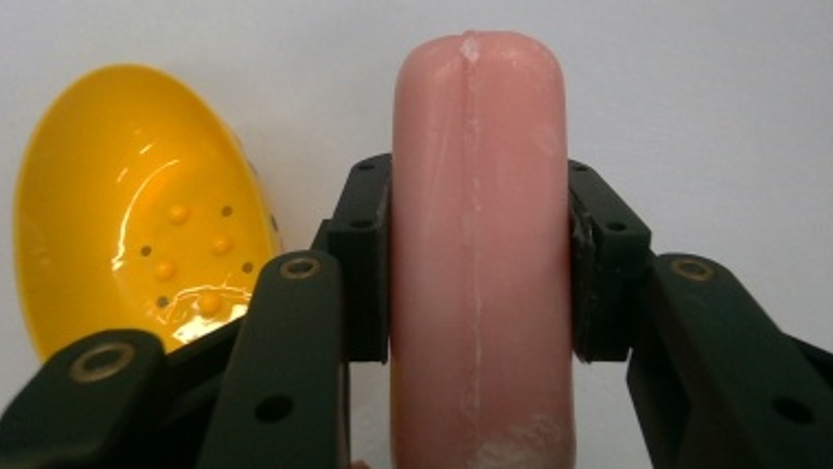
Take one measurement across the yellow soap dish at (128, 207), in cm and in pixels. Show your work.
Physical size ≈ 7.4 cm
Edge pixels: (13, 218), (264, 197)
Apparent size = √((264 − 13)² + (218 − 197)²) = 252 px
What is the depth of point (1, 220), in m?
0.20
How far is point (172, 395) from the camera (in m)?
0.06
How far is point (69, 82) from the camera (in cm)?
21.8
